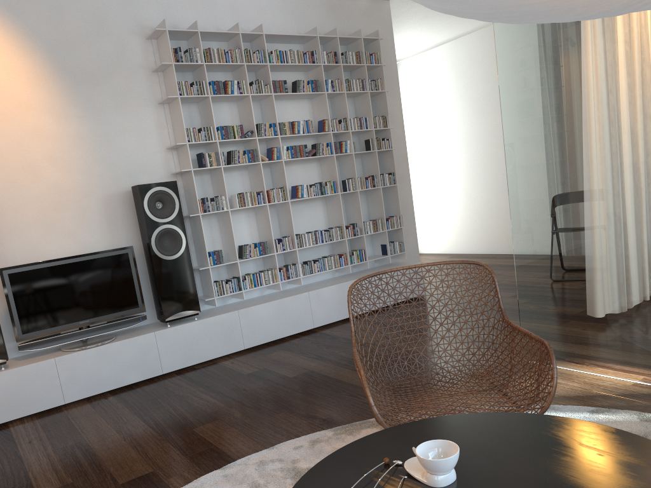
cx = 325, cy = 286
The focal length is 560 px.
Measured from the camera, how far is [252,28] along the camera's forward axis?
4.55 m

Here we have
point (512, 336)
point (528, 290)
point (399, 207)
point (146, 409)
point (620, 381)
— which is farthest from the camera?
point (399, 207)

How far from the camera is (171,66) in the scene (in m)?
3.99

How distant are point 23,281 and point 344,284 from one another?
2.40m

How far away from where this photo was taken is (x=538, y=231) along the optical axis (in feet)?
9.68

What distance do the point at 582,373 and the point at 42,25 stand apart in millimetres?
3933

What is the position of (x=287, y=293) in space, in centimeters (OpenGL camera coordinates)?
(-31, -6, -463)

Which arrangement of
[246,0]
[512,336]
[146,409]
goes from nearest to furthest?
[512,336] < [146,409] < [246,0]

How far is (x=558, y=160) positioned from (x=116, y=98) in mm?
2983

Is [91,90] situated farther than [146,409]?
Yes

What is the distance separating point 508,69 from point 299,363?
85.4 inches

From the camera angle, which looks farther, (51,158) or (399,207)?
(399,207)

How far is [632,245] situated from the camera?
101 inches

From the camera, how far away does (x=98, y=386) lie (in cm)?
368

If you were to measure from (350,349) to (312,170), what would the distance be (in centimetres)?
181

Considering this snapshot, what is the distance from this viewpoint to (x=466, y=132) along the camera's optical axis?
7268mm

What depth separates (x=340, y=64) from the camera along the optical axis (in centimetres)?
478

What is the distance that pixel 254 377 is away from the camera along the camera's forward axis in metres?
3.62

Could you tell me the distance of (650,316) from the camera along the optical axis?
2.57 metres

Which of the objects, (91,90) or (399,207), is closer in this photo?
(91,90)

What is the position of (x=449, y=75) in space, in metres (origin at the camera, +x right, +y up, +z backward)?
(1.61, 2.74, -7.31)

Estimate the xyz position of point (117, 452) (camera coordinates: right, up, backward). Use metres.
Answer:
(-1.02, -0.81, -2.76)

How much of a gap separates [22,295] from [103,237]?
681 millimetres
